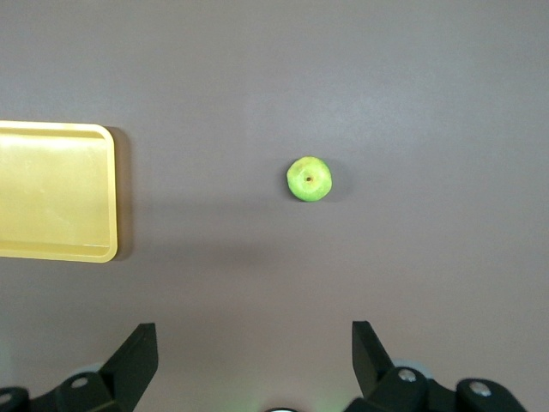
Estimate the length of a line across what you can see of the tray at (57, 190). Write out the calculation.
True size ≈ 26.2 cm
Edges: (58, 124), (58, 259)
Size in the image = 259 − 124 = 135 px
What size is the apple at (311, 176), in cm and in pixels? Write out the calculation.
True size ≈ 7.3 cm
Edges: (294, 194), (325, 163)
Size in the image = √((325 − 294)² + (194 − 163)²) = 44 px
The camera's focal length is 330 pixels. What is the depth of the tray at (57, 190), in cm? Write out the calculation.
Distance from the camera = focal length × true size / size in the image = 330 × 26.2 / 135 = 64.0 cm
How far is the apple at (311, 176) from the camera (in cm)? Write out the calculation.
Distance from the camera = focal length × true size / size in the image = 330 × 7.3 / 44 = 54.8 cm
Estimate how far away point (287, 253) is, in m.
0.64
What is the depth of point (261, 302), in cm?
66.0
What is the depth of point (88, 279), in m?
0.68
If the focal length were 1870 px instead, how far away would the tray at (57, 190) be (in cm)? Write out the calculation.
Distance from the camera = focal length × true size / size in the image = 1870 × 26.2 / 135 = 362.9 cm
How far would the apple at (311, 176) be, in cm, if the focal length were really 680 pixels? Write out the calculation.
Distance from the camera = focal length × true size / size in the image = 680 × 7.3 / 44 = 112.8 cm
